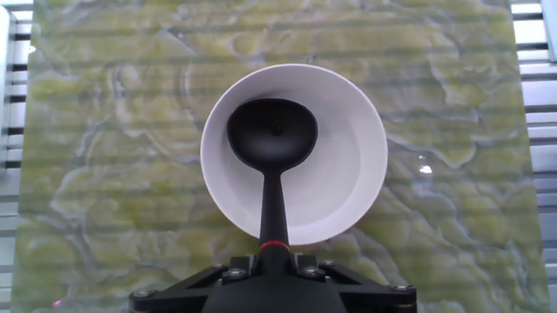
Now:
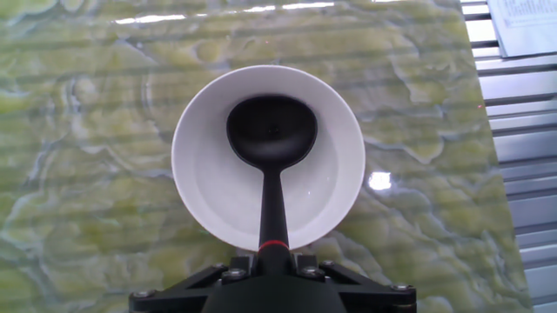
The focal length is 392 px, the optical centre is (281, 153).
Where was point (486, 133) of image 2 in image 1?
[523, 141]
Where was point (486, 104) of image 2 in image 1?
[526, 111]
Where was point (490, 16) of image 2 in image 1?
[542, 16]
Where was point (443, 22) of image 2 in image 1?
[488, 21]
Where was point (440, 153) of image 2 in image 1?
[471, 159]
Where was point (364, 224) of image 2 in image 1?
[384, 224]
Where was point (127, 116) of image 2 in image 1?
[166, 104]
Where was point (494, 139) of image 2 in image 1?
[531, 148]
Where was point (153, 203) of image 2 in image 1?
[184, 187]
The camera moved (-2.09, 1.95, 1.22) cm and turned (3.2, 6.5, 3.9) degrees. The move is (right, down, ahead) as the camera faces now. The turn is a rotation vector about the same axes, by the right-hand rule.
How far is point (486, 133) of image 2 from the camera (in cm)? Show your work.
Match in image 1: (523, 141)
Lens distortion: small
Corrected for the turn = (523, 141) rotated by (-3.2, -6.5, -3.9) degrees = (465, 149)
Shift in x = 465 - 486 = -21 px
Pixels from centre = 465 - 281 = 184 px
Depth = (focal length * move right - pixels from centre * move ahead) / shift = (392 * (-2.09) - 184 * 1.22) / (-21) = (-819.28 - 224.48) / (-21) = -1043.76 / (-21) = 49.7 cm
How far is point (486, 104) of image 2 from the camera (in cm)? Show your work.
Match in image 1: (526, 111)
Lens distortion: small
Corrected for the turn = (526, 111) rotated by (-3.2, -6.5, -3.9) degrees = (465, 121)
Shift in x = 465 - 486 = -21 px
Pixels from centre = 465 - 281 = 184 px
Depth = (focal length * move right - pixels from centre * move ahead) / shift = (392 * (-2.09) - 184 * 1.22) / (-21) = (-819.28 - 224.48) / (-21) = -1043.76 / (-21) = 49.7 cm
